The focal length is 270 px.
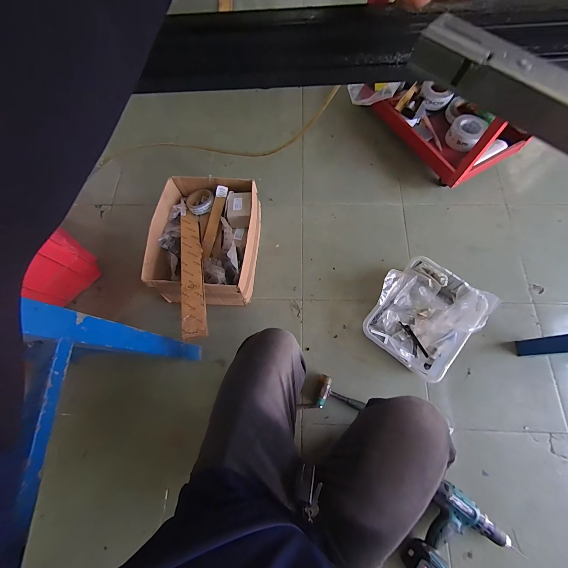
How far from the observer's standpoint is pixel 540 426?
82.4cm

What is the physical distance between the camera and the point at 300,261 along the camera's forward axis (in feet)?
3.373

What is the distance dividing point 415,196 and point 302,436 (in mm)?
1002

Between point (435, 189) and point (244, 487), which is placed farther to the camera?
point (435, 189)

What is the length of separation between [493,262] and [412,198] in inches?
15.42

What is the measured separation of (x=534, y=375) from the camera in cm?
88.5

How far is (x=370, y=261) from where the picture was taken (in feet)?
3.344

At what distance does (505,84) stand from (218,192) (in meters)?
0.896

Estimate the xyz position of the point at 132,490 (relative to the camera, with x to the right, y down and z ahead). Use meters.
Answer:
(-0.540, 0.737, 0.955)

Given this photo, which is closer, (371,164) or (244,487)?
(244,487)

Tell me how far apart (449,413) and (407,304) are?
14.75 inches

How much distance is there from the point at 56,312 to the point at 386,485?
582 millimetres

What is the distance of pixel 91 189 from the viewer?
1086 mm

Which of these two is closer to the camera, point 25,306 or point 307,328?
point 25,306

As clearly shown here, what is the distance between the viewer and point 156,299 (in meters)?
1.094

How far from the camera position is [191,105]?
127.4cm

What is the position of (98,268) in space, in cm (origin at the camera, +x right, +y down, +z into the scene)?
(-73.6, -6.0, 105.9)

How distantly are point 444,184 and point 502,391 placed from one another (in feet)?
2.583

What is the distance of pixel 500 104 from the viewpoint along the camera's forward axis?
14.4cm

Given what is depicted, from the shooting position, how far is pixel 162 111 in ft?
4.086

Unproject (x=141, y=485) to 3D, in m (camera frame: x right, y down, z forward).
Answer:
(-0.515, 0.730, 0.968)

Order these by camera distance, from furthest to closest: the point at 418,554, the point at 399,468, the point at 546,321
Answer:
the point at 546,321 → the point at 418,554 → the point at 399,468

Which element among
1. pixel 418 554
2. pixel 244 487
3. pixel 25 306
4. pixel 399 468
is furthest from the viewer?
pixel 418 554
